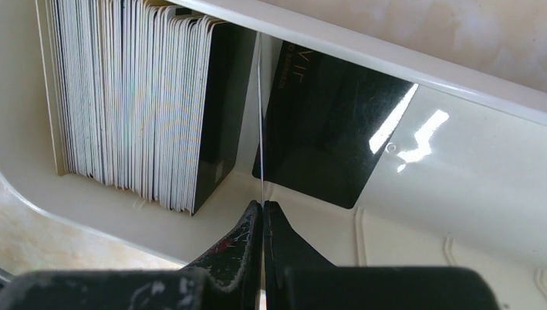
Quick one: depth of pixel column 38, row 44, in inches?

5.2in

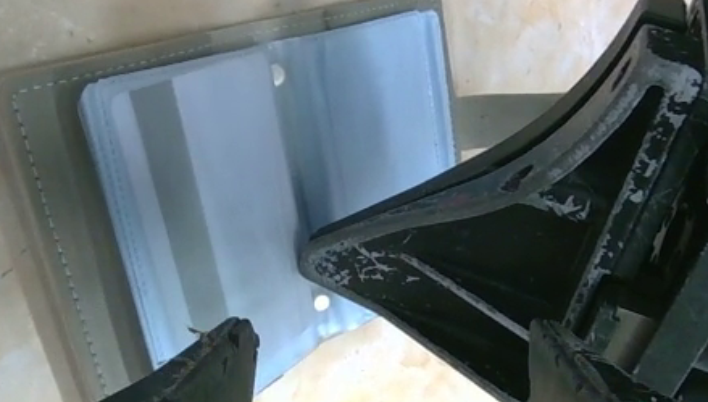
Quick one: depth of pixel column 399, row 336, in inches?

10.4in

